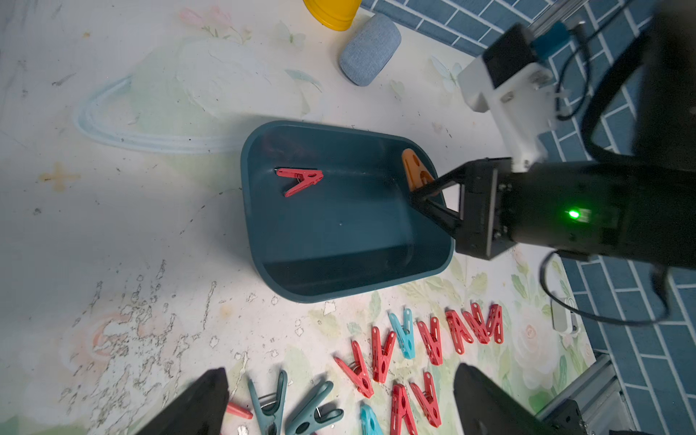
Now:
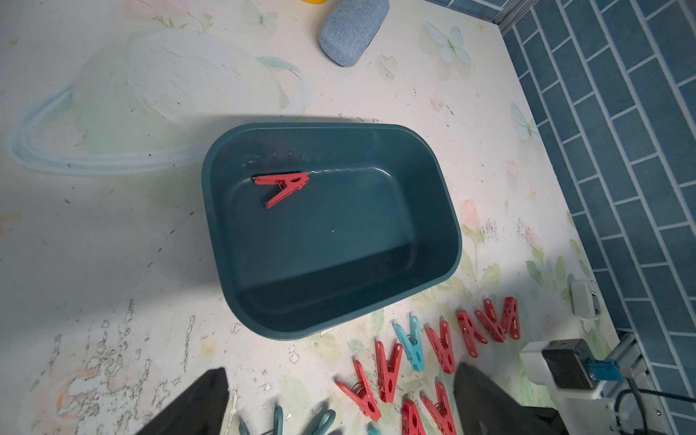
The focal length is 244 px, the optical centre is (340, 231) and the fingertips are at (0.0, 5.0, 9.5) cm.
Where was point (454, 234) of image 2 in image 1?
[447, 238]
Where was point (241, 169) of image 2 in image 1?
[267, 160]
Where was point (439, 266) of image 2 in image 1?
[431, 264]
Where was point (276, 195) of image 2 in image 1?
[294, 186]
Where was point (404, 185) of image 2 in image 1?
[405, 192]
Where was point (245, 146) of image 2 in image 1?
[273, 141]
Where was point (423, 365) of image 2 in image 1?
[414, 354]
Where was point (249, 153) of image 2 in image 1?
[275, 148]
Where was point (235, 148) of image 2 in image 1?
[265, 140]
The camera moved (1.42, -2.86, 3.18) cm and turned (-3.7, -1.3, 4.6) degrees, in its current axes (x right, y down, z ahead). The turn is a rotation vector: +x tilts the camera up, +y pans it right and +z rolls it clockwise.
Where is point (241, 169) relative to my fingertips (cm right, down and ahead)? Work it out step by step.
In image 1: (267, 160)
Lens distortion: small
Without the rotation = (267, 160) rotated by (3.7, 1.3, -4.6) degrees = (265, 149)
Disparity in x = 265 - 241 = 24 px
Pixels from centre = 265 - 340 = -75 px
Depth = (focal length * move right - pixels from centre * move ahead) / disparity = (244 * 1.42 - (-75) * 3.18) / 24 = (346.48 - (-238.5)) / 24 = 584.98 / 24 = 24.4 cm
Right of the camera: about -9.9 cm
Down from the camera: about -5.8 cm
From the fingertips = (right, down, depth) - fingertips = (-9.9, -5.8, 24.4) - (0.0, 5.0, 9.5) = (-9.9, -10.8, 14.9) cm
Between the fingers? no
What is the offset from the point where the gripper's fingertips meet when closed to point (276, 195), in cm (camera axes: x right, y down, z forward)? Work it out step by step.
In image 1: (294, 186)
Lens distortion: small, but non-square pixels can throw off triangulation
Depth by eye: about 25.9 cm
Right of the camera: about -6.8 cm
Down from the camera: about -3.6 cm
From the fingertips = (right, down, depth) - fingertips = (-6.8, -3.6, 25.9) - (0.0, 5.0, 9.5) = (-6.8, -8.6, 16.4) cm
Between the fingers? no
